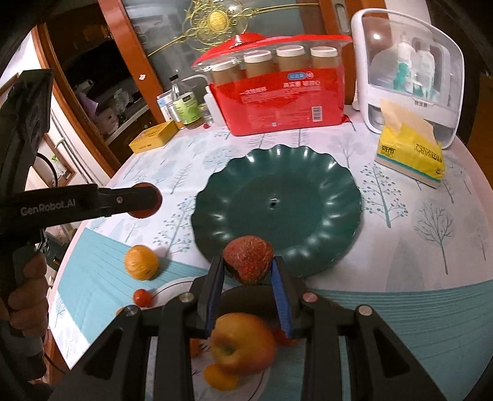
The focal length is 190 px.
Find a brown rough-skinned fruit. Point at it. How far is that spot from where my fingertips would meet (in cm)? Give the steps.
Where the fingertips would meet: pixel (248, 264), depth ~ 12.9 cm
Brown rough-skinned fruit: pixel (249, 255), depth ~ 11.1 cm
Ahead = object depth - fingertip depth = 11.1 - 12.9 = -1.8 cm
Right of the fingertips ~ 0.0 cm
Down from the fingertips ~ -1.1 cm
Distance = sqrt(ahead**2 + right**2 + down**2) = sqrt((-1.8)**2 + 0.0**2 + (-1.1)**2) = 2.1 cm
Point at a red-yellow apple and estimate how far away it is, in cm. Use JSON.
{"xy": [243, 347], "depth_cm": 12.2}
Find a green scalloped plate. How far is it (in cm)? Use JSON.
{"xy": [293, 198], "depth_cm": 26.7}
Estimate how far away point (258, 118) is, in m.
0.380
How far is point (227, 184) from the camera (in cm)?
31.6
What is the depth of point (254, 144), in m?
0.397
